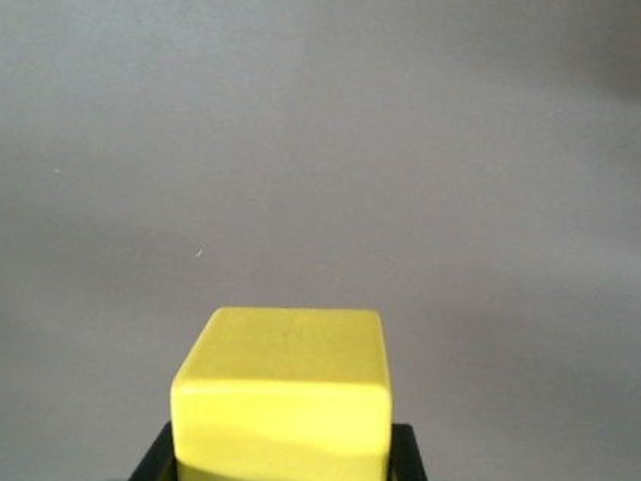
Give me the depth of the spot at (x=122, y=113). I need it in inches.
approx. 17.6 inches
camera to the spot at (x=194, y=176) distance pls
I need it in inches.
approx. 17.7 inches
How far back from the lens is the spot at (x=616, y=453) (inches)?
approx. 17.6 inches
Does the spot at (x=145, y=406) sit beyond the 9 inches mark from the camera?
yes
